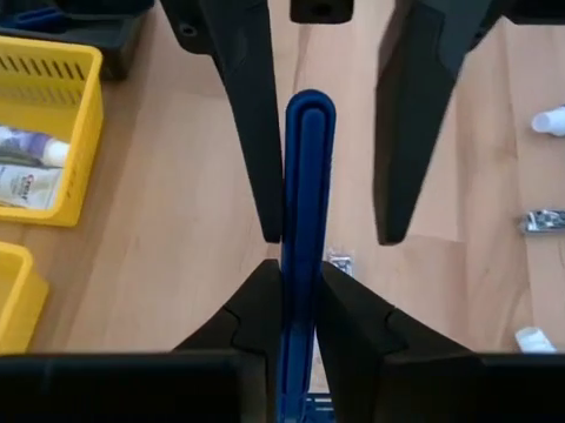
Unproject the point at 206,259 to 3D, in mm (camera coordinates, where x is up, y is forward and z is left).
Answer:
(-32, 251, 51)

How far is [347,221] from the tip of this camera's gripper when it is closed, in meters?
0.169

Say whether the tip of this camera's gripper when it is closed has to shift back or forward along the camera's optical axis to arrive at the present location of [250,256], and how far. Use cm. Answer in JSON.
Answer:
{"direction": "forward", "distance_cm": 14.6}

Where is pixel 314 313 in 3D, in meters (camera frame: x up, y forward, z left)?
(-0.026, 0.097, -0.008)

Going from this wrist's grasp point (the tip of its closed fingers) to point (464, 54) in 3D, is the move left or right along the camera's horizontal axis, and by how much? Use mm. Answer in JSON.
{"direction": "right", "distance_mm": 36}

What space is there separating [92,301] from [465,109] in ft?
1.040

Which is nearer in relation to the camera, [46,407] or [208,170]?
[46,407]

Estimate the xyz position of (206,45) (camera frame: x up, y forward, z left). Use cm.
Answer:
(5.7, 12.9, 2.6)

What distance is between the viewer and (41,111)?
0.268 m

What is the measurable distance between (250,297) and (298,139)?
35mm

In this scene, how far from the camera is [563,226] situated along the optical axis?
28.3cm

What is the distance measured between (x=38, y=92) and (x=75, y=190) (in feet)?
0.285

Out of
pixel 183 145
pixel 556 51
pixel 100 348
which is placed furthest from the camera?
pixel 556 51

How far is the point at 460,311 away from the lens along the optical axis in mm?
261

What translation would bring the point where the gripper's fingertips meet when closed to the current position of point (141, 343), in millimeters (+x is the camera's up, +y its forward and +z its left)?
(-61, 118, 91)

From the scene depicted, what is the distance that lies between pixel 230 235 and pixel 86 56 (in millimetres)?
145

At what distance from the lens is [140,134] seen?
0.276 meters

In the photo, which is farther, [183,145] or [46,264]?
[183,145]

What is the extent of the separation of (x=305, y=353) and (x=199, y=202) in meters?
0.180

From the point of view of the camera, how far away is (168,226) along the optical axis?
0.255m

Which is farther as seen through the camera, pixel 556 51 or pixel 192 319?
pixel 556 51

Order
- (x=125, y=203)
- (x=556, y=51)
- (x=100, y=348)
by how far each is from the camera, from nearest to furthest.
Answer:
(x=100, y=348) → (x=125, y=203) → (x=556, y=51)

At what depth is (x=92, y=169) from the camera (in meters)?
0.262

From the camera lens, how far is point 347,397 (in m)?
0.074

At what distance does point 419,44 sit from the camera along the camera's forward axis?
3.41 inches

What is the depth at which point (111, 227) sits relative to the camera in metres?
0.250

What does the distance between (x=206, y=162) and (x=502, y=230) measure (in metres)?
0.222
